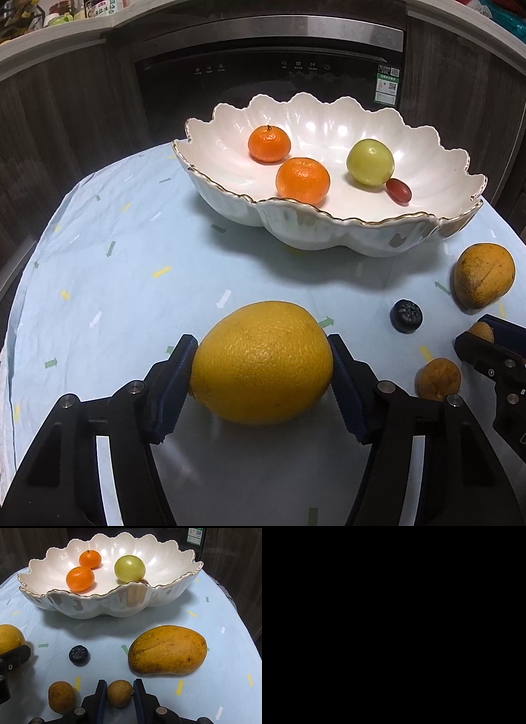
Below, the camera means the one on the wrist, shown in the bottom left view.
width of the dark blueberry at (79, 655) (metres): 0.021
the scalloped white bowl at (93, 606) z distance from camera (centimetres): 12.9
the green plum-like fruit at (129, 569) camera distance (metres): 0.192
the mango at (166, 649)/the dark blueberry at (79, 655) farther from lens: dark blueberry
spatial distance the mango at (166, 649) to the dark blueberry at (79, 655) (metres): 0.084
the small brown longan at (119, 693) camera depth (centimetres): 10.6
